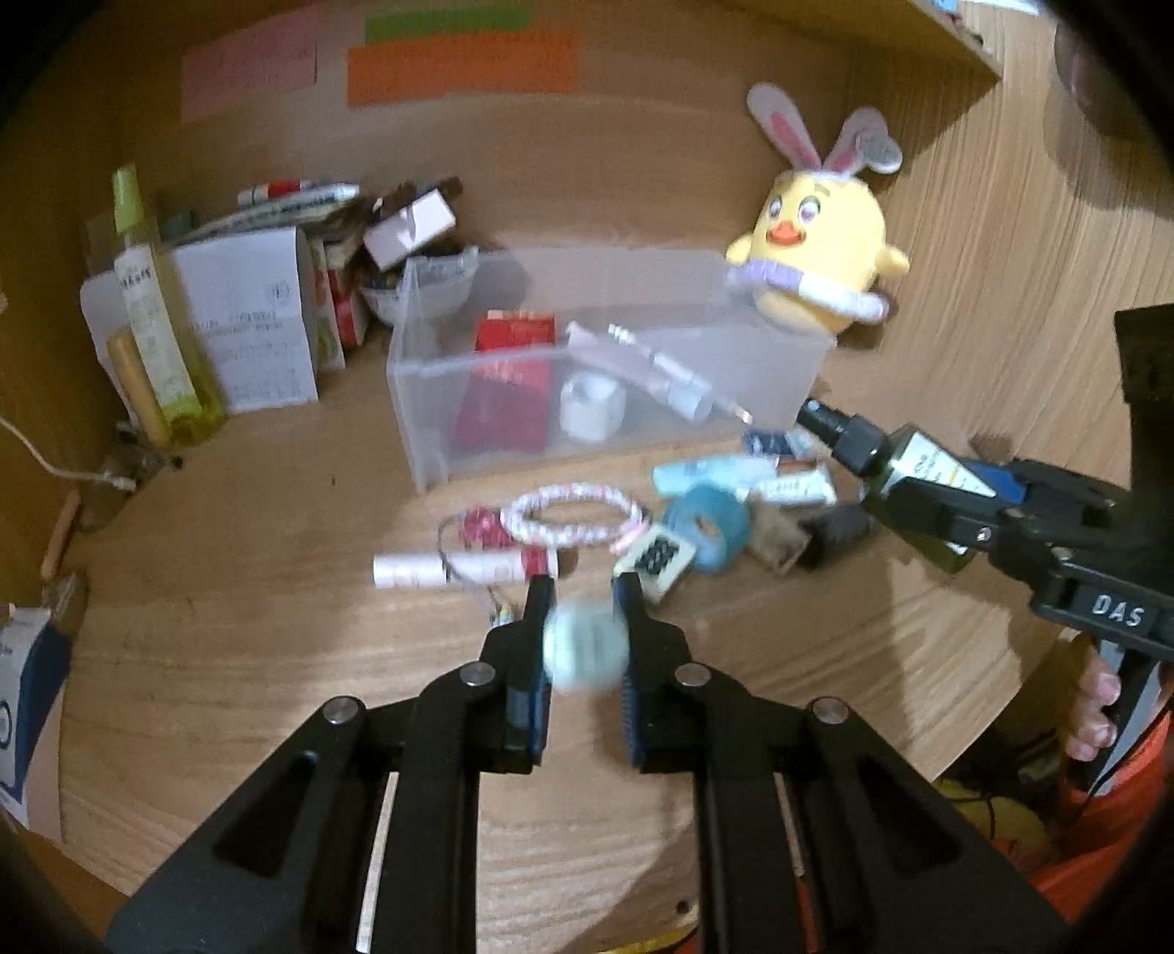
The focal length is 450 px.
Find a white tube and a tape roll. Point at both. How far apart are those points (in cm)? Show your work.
White tube: at (417, 571), depth ~ 18.4 cm
Tape roll: at (711, 518), depth ~ 19.5 cm
Offset across the image ~ 13.1 cm
Depth offset = 19.5 - 18.4 = 1.1 cm
Distance = sqrt(offset across the image**2 + depth offset**2) = sqrt(13.1**2 + 1.1**2) = 13.1 cm
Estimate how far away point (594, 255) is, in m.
0.325
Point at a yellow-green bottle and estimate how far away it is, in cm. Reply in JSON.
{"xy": [202, 398], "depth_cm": 24.0}
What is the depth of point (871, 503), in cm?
15.3
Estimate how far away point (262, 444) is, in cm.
25.3
